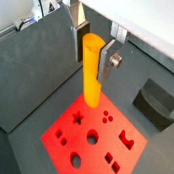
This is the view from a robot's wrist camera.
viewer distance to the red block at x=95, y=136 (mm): 354
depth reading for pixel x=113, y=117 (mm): 348
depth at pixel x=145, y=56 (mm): 530
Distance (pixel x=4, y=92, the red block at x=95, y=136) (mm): 327
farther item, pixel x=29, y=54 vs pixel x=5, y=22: pixel x=5, y=22
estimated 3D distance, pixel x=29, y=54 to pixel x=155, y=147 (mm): 504
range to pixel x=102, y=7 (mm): 80
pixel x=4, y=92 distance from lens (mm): 358
